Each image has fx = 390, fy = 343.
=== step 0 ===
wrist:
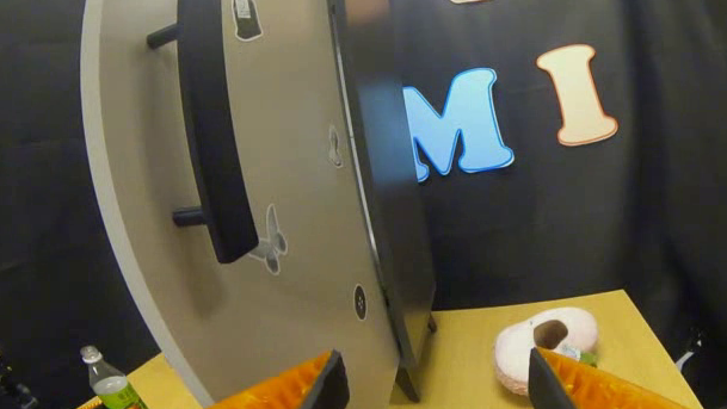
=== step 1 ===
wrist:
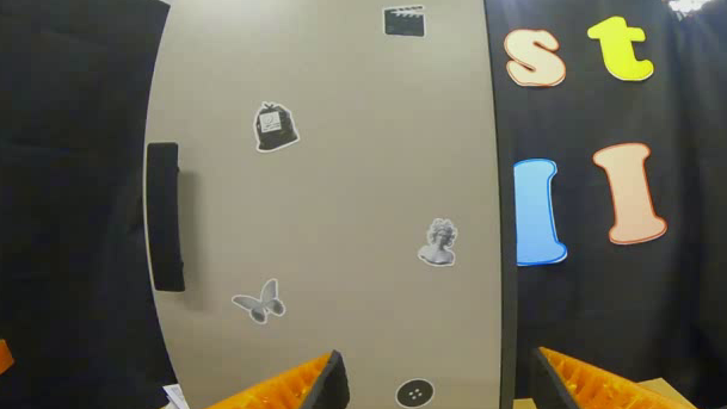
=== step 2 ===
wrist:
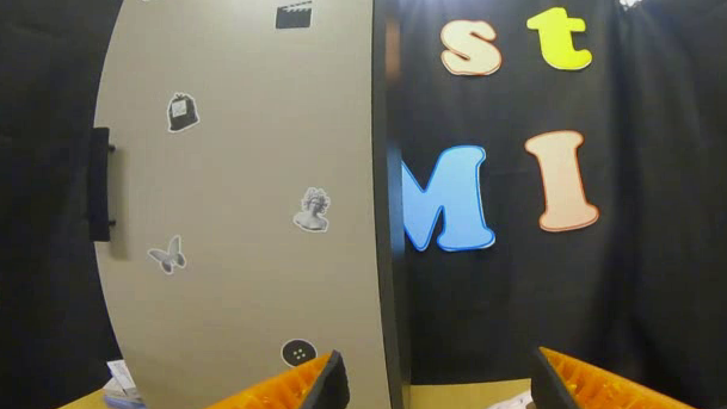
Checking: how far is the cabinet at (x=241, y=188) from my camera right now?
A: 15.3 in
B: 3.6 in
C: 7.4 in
A
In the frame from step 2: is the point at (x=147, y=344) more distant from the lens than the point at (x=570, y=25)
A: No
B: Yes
A
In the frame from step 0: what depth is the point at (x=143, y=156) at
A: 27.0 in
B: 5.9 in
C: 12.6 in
B
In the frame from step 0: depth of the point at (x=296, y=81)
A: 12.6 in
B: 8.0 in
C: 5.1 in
A
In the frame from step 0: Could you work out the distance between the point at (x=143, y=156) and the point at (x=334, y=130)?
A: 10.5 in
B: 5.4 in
A
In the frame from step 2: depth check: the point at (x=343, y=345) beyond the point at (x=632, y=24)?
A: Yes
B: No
B
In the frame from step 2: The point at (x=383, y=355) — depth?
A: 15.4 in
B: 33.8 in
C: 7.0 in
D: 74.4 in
A
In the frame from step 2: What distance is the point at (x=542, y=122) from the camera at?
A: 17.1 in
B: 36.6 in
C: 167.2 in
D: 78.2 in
B
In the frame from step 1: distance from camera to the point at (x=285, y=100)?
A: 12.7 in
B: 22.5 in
A
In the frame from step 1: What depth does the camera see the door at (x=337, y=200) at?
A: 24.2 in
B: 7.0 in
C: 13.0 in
C
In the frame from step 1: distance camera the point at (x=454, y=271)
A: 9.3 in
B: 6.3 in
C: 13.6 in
C
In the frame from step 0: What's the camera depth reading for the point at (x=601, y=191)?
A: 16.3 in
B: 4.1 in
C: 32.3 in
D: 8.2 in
C
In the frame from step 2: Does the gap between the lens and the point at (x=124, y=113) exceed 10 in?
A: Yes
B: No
A
